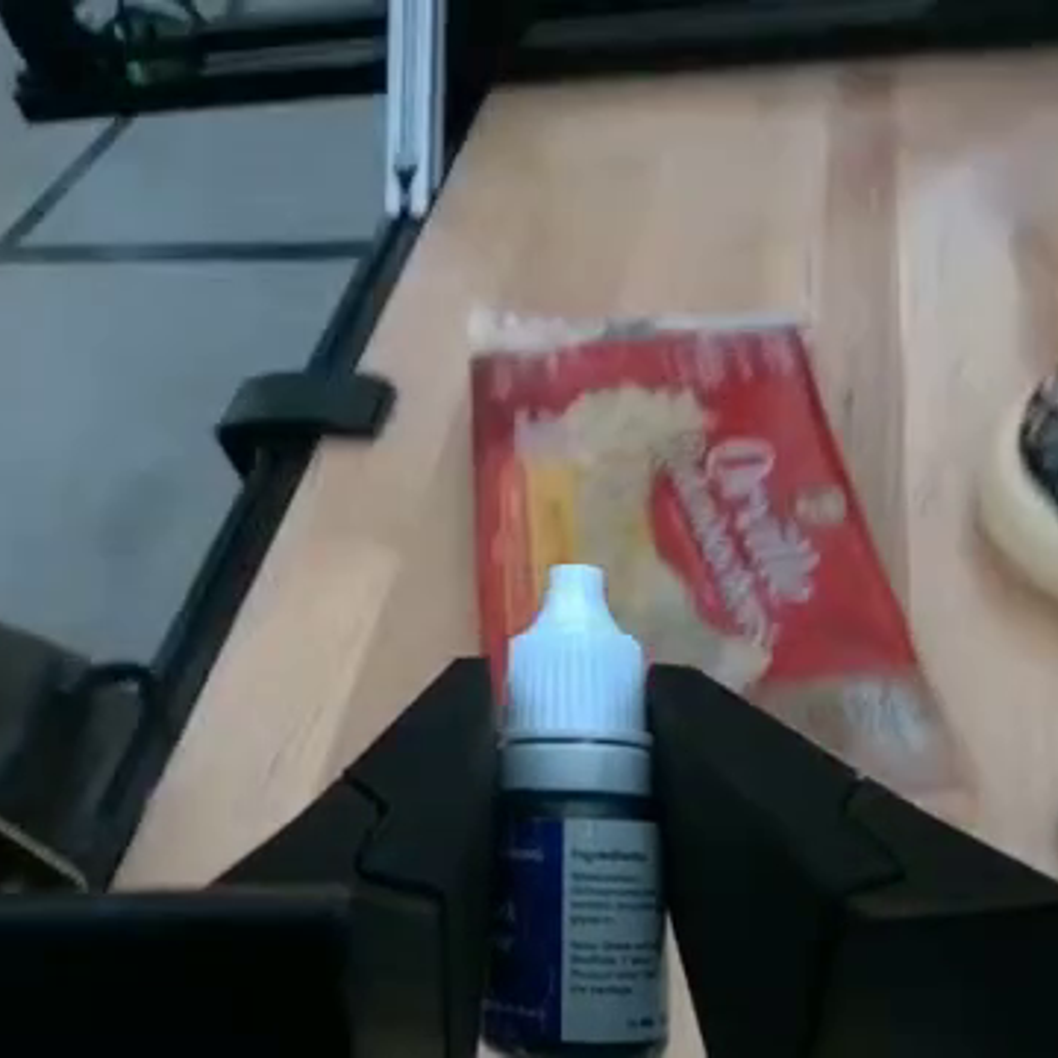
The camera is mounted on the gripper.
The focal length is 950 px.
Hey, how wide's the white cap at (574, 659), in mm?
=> Around 13 mm across.
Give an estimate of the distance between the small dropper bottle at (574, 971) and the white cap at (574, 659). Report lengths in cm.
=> About 3 cm.
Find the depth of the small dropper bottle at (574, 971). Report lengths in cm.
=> The depth is 8 cm.
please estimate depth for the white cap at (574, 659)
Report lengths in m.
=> Roughly 0.09 m.
